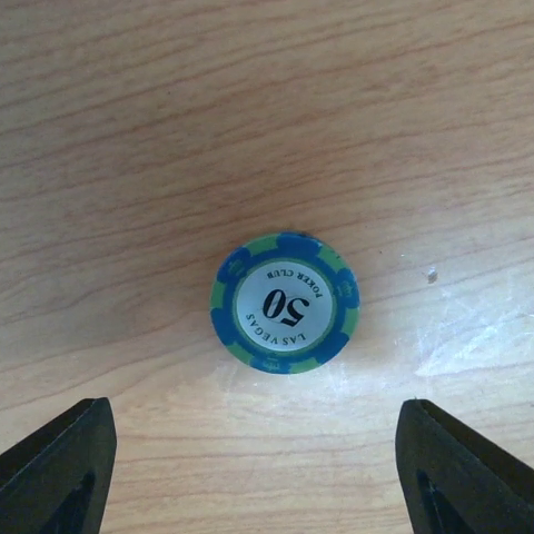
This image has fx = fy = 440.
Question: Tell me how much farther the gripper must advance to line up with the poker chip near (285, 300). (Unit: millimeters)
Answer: Approximately 30 millimeters

